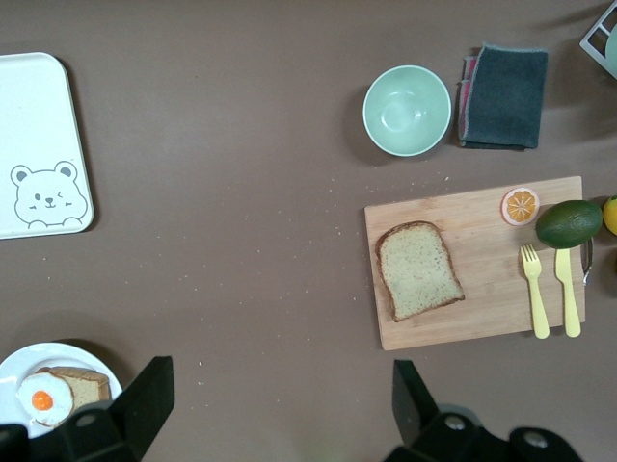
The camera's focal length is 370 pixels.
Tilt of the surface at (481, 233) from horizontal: 1°
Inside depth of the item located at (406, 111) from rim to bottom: 40mm
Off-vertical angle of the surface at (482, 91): 87°
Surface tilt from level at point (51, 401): 3°
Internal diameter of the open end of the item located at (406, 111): 109mm
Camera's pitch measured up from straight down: 10°
